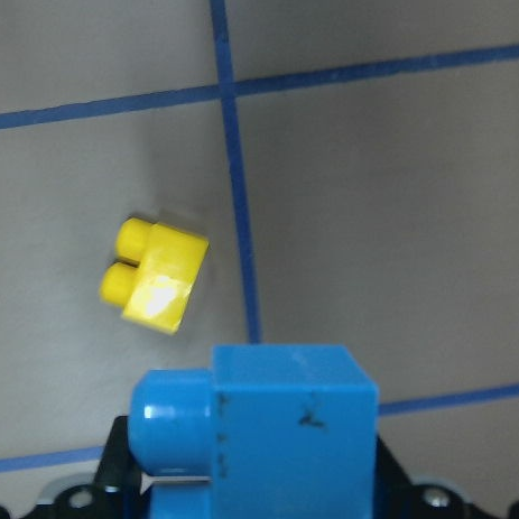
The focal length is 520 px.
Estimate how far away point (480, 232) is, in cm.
37.0
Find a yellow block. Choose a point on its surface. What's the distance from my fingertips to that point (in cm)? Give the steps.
Where the fingertips would meet: at (247, 438), depth ≈ 16.0 cm
Yellow block: at (153, 288), depth ≈ 33.4 cm
Ahead = object depth - fingertip depth = 33.4 - 16.0 = 17.4 cm
Right of the fingertips ≈ -4.7 cm
Down from the fingertips ≈ -3.4 cm
Total distance = √(ahead² + right² + down²) = √(17.4² + (-4.7)² + (-3.4)²) = 18.3 cm
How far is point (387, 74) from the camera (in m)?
0.353
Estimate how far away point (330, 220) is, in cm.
36.4
